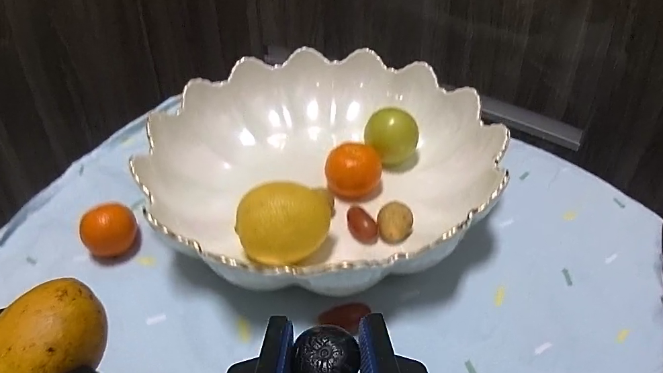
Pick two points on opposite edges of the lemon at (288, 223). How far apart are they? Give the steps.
Physical size ~ 6.0 cm
Edge pixels: (236, 223), (330, 223)
Size in pixels = 330 - 236 = 94 px
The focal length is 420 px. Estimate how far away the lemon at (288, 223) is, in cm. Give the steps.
Depth = focal length * physical size / size in pixels = 420 * 6.0 / 94 = 26.8 cm
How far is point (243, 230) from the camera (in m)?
0.258
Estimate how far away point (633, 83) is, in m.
0.426
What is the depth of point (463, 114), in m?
0.336
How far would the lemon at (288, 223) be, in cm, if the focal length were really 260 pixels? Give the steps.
Depth = focal length * physical size / size in pixels = 260 * 6.0 / 94 = 16.6 cm
